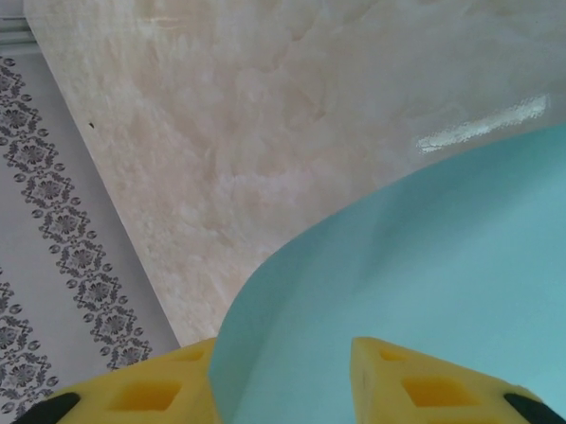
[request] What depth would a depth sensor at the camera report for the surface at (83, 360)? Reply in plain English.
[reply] The surface at (83, 360) sits 568 mm from the camera.
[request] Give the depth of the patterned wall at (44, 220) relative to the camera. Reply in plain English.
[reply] From the viewpoint of this photo, the patterned wall at (44, 220) is 564 mm away.
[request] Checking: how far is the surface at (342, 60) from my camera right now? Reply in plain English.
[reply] From the viewpoint of this photo, the surface at (342, 60) is 192 mm away.
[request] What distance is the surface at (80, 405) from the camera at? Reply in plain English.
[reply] The surface at (80, 405) lies at roughly 61 mm from the camera.
